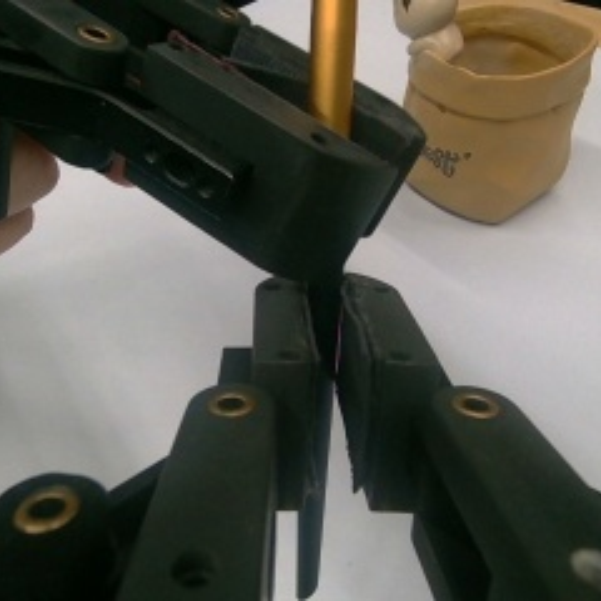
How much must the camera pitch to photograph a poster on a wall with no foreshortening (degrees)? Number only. 48
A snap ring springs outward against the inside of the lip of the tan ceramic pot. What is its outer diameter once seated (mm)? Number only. 63
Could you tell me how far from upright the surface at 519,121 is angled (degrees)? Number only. 3
